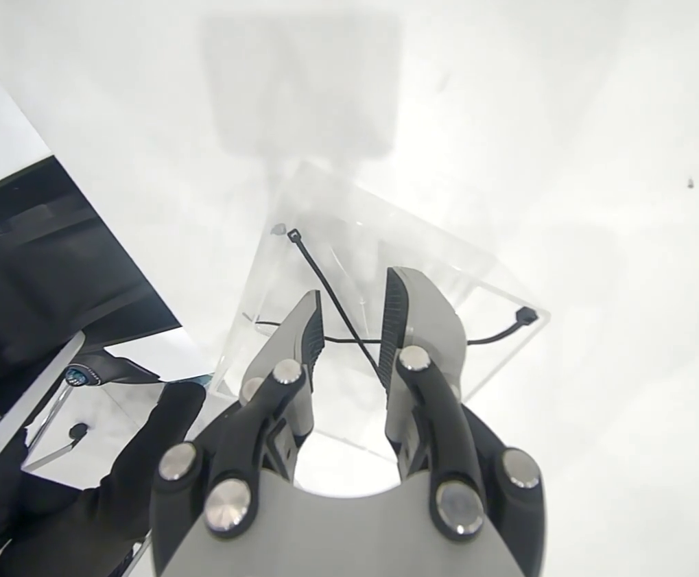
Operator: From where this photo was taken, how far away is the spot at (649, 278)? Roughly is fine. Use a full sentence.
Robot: The spot at (649, 278) sits 13 cm from the camera.
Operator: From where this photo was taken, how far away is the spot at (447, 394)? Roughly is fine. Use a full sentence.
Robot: The spot at (447, 394) sits 8 cm from the camera.
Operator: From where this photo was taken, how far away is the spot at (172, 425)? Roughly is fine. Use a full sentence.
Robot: The spot at (172, 425) sits 83 cm from the camera.
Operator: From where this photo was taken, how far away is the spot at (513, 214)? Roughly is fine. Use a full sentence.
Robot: The spot at (513, 214) sits 13 cm from the camera.
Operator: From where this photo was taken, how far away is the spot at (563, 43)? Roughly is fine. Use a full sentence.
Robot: The spot at (563, 43) sits 10 cm from the camera.
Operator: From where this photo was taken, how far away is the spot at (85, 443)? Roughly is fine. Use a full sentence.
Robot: The spot at (85, 443) sits 131 cm from the camera.
